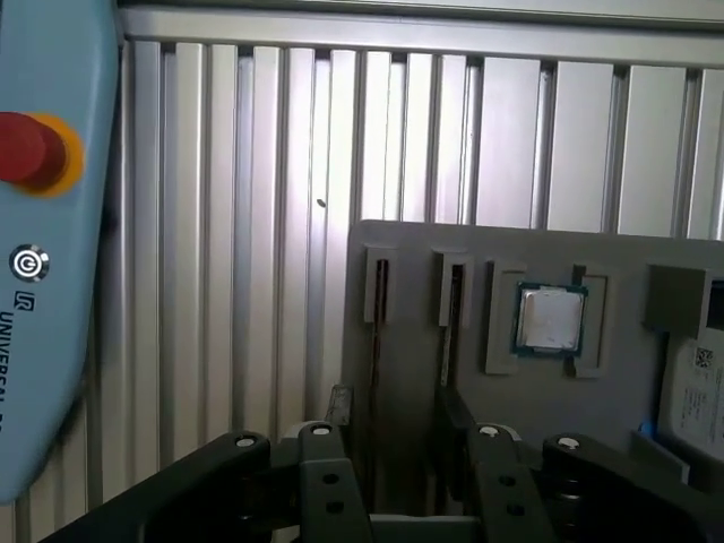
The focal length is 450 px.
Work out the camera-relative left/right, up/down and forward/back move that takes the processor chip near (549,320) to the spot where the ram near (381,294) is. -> 3.3 inches left / 0.5 inches up / 0.3 inches back.
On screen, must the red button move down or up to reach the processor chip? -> Down.
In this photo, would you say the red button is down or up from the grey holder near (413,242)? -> Up.
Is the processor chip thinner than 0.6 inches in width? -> No.
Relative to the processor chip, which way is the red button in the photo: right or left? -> Left.
